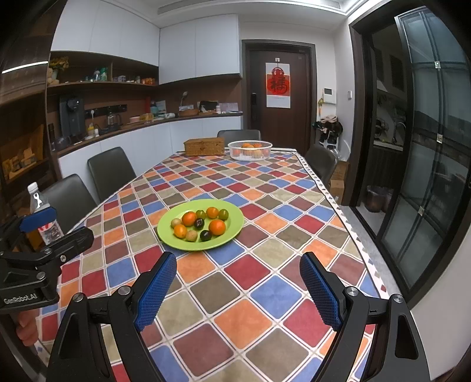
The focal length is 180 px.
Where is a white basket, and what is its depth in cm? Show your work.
Location: (249, 154)
Edge pixels: (229, 149), (270, 151)
Apparent size = √((270 - 229)² + (151 - 149)²) = 41 px
True size ≈ 22.9 cm
Distance = focal length × true size / apparent size = 180 × 22.9 / 41 = 100.5 cm
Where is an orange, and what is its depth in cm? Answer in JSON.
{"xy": [216, 227], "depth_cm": 40.2}
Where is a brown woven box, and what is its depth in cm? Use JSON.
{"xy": [202, 146], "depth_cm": 109.4}
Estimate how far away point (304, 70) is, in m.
1.907
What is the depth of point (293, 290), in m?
0.283
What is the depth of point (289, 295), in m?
0.274
